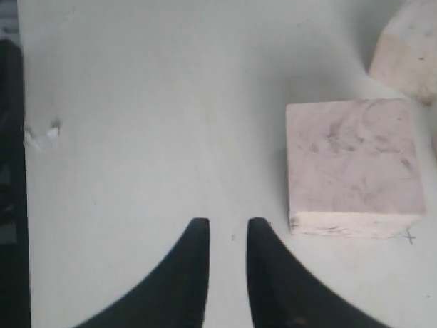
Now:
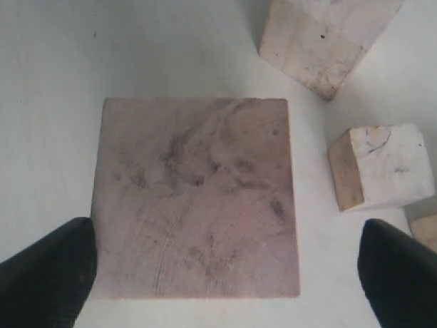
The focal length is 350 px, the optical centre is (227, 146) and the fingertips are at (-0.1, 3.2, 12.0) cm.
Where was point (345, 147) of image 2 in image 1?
out of view
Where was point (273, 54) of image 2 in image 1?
[380, 74]
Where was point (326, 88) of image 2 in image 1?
[426, 95]
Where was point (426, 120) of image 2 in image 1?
out of view
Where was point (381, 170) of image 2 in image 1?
out of view
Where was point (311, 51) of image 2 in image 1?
[413, 70]
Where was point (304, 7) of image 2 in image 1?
[404, 40]
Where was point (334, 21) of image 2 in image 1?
[429, 48]
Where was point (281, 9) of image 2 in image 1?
[387, 43]
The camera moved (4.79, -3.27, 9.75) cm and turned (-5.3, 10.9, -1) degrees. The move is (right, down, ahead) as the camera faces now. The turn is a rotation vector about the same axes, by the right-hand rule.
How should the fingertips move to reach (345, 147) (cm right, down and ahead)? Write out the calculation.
Same point in image 1: out of view, so can't triangulate
Depth: about 19.7 cm
Right of the camera = (x - centre x) * depth / focal length = (345 - 227) * 19.7 / 350 = 6.6 cm
Down from the camera = (y - centre y) * depth / focal length = (147 - 146) * 19.7 / 350 = 0.1 cm
Offset = (right, down, depth) - fingertips = (6.6, 0.1, 19.7) - (-0.1, 3.2, 12.0) = (6.7, -3.1, 7.7) cm
Would the fingertips close on that exact spot? no
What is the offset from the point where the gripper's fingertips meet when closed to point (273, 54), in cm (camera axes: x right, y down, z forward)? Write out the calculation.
Same point in image 1: (380, 74)
Lens distortion: small
Corrected for the turn = (380, 74) rotated by (5.3, -10.9, 1) degrees = (310, 47)
Parallax in x = 310 - 273 = 37 px
Pixels from centre = 310 - 227 = 83 px
Depth = (focal length * move right - pixels from centre * move ahead) / parallax = (350 * 4.79 - 83 * 9.75) / 37 = (1676.5 - 809.25) / 37 = 867.25 / 37 = 23.4 cm
Right of the camera = (x - centre x) * depth / focal length = (273 - 227) * 23.4 / 350 = 3.1 cm
Down from the camera = (y - centre y) * depth / focal length = (54 - 146) * 23.4 / 350 = -6.2 cm
Offset = (right, down, depth) - fingertips = (3.1, -6.2, 23.4) - (-0.1, 3.2, 12.0) = (3.2, -9.4, 11.4) cm
Would the fingertips close on that exact spot? no
